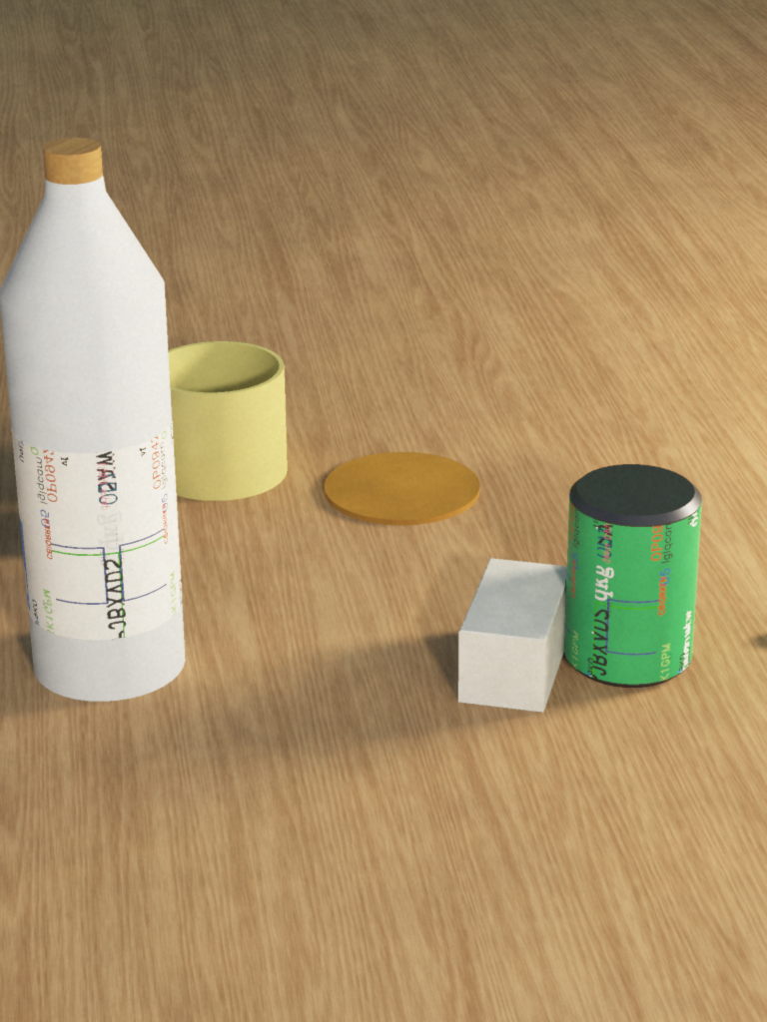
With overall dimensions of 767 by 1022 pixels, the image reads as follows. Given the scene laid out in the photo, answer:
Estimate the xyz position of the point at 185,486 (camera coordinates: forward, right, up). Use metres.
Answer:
(1.476, -0.133, 0.016)

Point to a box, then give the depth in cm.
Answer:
[513, 636], 121.6 cm

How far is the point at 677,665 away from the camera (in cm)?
125.7

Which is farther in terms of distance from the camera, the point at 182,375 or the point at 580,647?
the point at 182,375

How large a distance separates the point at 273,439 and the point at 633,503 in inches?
13.27

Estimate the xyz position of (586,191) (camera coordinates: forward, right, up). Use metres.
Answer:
(2.050, 0.189, 0.298)

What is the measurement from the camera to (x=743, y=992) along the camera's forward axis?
101.5cm

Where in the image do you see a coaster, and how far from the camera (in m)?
(401,488), 1.481 m

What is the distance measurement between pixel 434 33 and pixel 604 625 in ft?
4.823

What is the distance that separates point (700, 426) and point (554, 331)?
20.4 centimetres

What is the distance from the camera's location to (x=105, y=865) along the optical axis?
3.632 feet

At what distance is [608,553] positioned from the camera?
3.995 ft

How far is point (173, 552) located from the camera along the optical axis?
124.1cm

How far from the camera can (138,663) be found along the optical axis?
124.3 cm

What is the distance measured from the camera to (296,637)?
4.302 ft

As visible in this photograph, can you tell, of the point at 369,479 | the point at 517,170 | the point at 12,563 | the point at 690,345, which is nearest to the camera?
the point at 12,563

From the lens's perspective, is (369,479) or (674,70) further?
(674,70)

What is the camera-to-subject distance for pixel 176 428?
1.460 m

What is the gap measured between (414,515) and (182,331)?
0.379 meters
